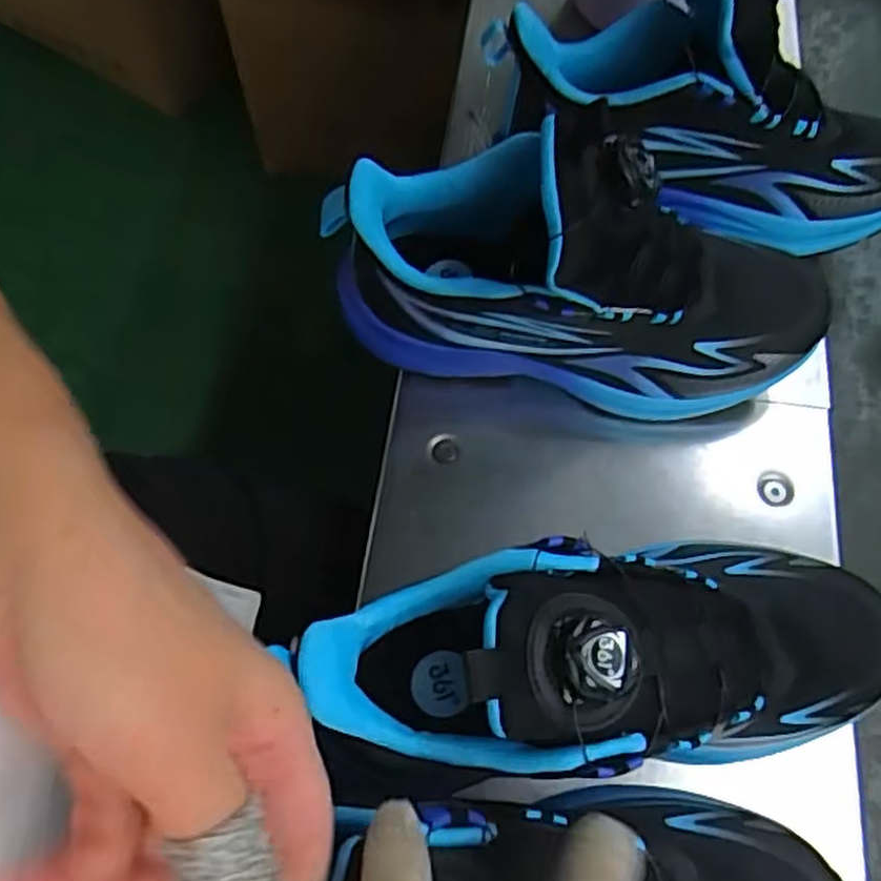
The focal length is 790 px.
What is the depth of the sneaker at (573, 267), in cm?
37.2
